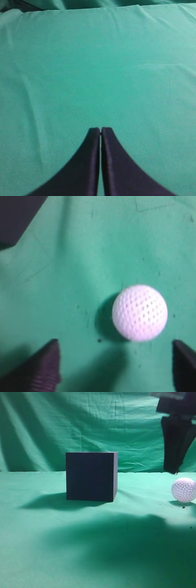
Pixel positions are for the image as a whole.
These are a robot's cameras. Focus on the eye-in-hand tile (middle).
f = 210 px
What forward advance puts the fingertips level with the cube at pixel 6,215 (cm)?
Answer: 5.4 cm
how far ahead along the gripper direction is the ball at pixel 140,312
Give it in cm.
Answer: 2.5 cm
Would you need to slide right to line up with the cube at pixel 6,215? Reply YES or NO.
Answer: NO
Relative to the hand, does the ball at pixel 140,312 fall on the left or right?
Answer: right
